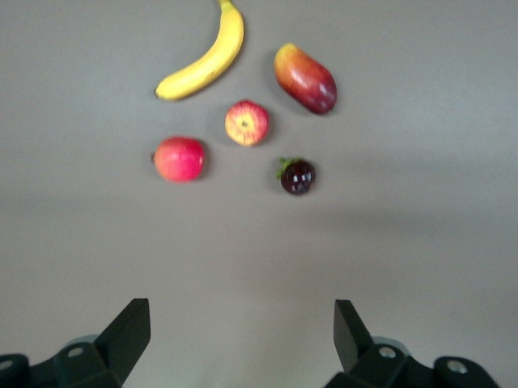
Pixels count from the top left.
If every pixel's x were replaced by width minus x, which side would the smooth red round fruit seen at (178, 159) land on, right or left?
Right.

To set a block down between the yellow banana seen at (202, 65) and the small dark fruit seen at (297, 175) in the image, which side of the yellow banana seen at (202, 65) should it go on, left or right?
Right.

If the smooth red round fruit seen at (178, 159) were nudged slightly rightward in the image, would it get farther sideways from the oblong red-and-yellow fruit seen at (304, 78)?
No.

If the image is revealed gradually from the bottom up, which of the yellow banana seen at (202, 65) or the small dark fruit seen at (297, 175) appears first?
The small dark fruit.

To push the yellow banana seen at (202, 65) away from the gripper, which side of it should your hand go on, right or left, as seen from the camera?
Right.

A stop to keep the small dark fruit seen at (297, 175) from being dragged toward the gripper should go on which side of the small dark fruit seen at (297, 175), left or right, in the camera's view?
Left.

